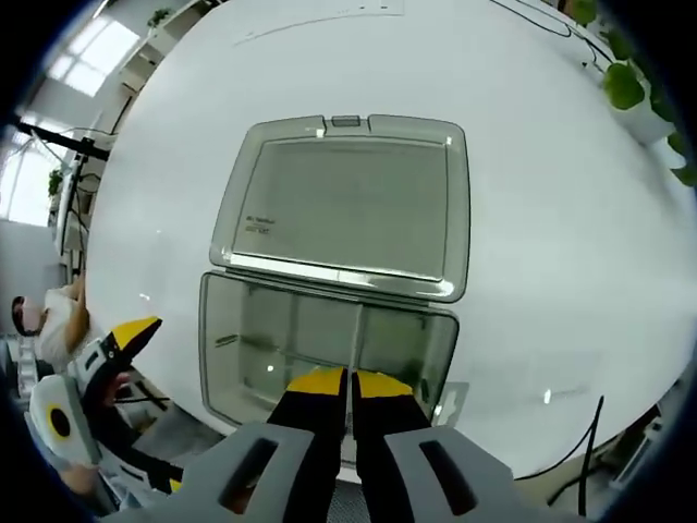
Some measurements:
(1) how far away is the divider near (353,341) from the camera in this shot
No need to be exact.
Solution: Close to 6 in.
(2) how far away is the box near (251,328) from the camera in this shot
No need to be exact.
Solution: Close to 7 in.
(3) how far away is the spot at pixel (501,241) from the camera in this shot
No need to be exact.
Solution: Close to 6 in.
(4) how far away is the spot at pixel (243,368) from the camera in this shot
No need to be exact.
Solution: Close to 7 in.
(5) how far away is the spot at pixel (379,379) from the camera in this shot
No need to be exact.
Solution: Close to 4 in.
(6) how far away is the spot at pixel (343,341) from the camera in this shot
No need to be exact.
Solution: Close to 6 in.
